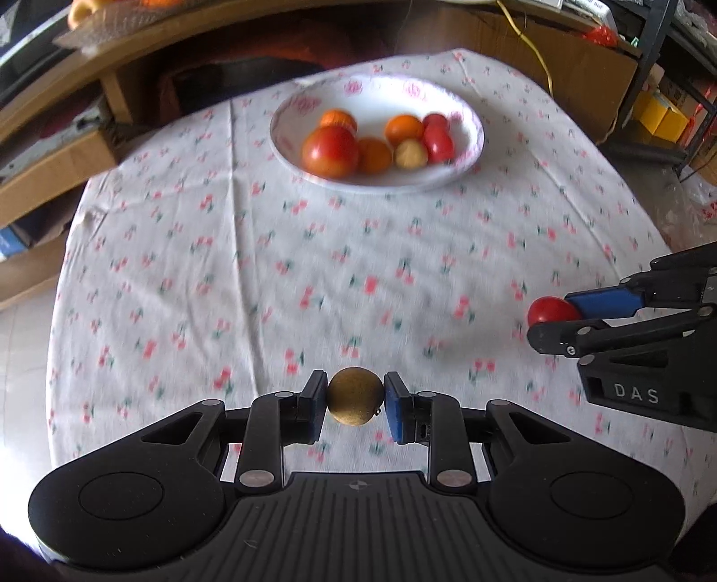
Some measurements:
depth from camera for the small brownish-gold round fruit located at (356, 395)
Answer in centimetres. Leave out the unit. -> 14.1
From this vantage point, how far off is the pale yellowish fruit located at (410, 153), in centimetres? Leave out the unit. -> 24.2
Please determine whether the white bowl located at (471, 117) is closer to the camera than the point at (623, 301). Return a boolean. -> False
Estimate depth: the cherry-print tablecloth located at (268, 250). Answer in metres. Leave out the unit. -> 0.234
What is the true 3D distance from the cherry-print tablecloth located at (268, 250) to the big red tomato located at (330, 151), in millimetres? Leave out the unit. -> 83
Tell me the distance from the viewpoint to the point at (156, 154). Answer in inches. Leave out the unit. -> 11.6
